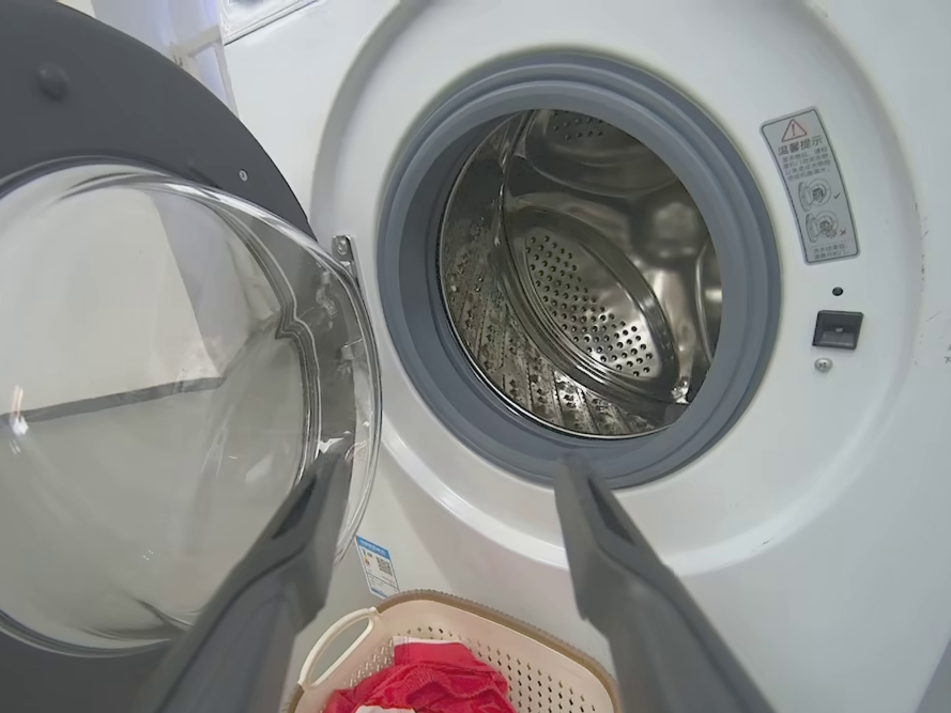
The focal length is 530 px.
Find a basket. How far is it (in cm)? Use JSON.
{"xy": [565, 696], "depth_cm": 50.3}
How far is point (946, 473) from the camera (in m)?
0.27
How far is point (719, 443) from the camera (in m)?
0.36
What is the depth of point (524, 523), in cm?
50.8
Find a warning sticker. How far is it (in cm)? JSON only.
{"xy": [798, 140], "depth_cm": 26.9}
